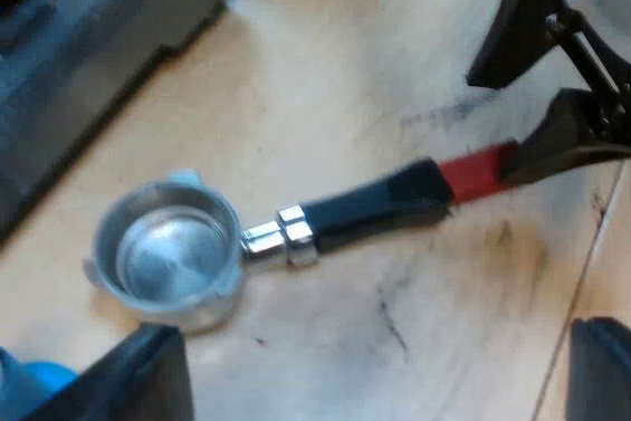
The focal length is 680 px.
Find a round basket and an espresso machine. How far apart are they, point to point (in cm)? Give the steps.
Round basket: pixel (168, 258), depth: about 29.7 cm
Espresso machine: pixel (78, 36), depth: about 30.7 cm
Difference in the image plane: about 10.8 cm
Depth difference = 30.7 - 29.7 = 1.0 cm
Total distance = sqrt(difference in the image plane^2 + depth difference^2) = sqrt(10.8^2 + 1.0^2) = 10.8 cm
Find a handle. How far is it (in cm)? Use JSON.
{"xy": [369, 203], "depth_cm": 31.2}
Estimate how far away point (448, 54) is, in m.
0.403
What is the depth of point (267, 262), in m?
0.309
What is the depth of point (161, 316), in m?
0.268
